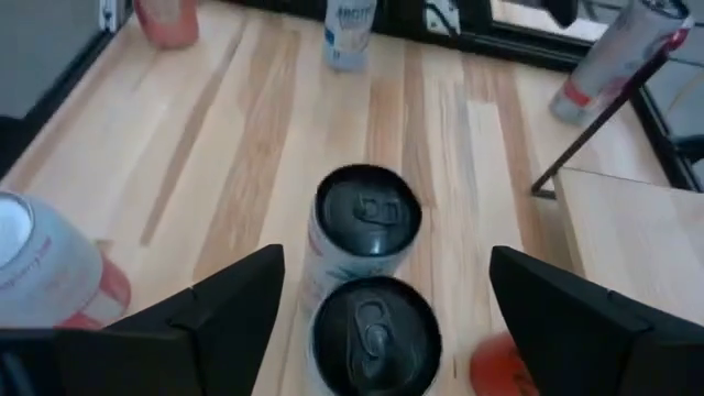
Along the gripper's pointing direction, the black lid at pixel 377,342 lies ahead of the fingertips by 1.4 cm.
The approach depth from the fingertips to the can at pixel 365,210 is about 6.9 cm.
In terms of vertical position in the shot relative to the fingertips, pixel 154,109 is further up.
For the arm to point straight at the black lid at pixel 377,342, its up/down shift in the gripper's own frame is 4.5 cm down.
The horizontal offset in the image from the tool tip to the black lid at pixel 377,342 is 0.2 cm to the left.
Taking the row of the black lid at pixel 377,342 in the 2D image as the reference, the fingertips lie above it.
